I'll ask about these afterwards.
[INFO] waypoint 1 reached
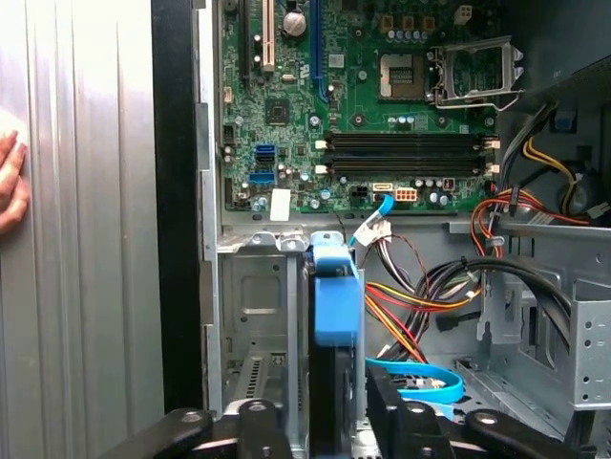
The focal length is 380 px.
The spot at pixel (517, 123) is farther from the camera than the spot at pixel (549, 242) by eight centimetres.
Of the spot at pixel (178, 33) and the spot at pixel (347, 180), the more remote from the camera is the spot at pixel (347, 180).
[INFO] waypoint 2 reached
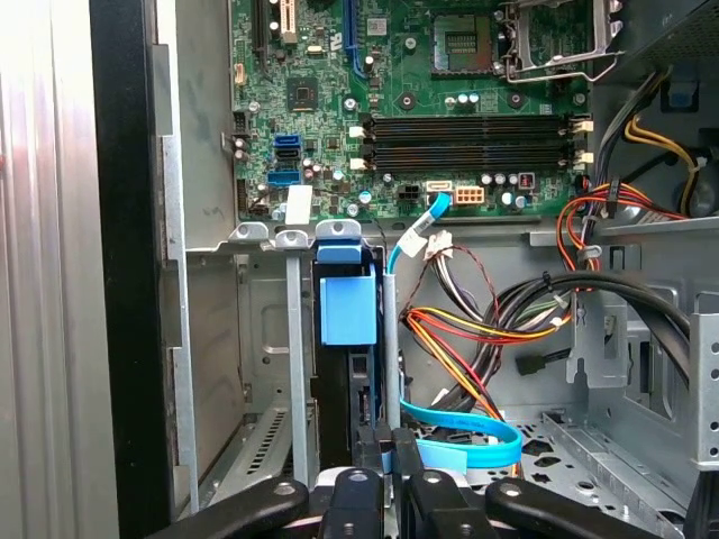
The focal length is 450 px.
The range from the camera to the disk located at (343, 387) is eighteen centimetres.
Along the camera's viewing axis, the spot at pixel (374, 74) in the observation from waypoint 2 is thirty centimetres out.
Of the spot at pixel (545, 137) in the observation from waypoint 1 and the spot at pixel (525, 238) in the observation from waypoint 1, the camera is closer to the spot at pixel (525, 238) in the observation from waypoint 1.
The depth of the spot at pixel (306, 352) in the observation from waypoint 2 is eighteen centimetres.
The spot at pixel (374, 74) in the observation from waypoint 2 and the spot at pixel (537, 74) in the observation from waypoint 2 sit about eleven centimetres from each other.
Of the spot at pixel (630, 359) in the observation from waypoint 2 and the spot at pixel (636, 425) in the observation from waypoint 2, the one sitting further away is the spot at pixel (630, 359) in the observation from waypoint 2.
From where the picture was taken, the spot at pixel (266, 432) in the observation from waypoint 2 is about twenty-seven centimetres away.
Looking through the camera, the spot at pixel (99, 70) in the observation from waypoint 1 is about thirty-four centimetres away.
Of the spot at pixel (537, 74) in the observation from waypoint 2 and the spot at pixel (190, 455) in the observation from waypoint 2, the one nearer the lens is the spot at pixel (190, 455) in the observation from waypoint 2.
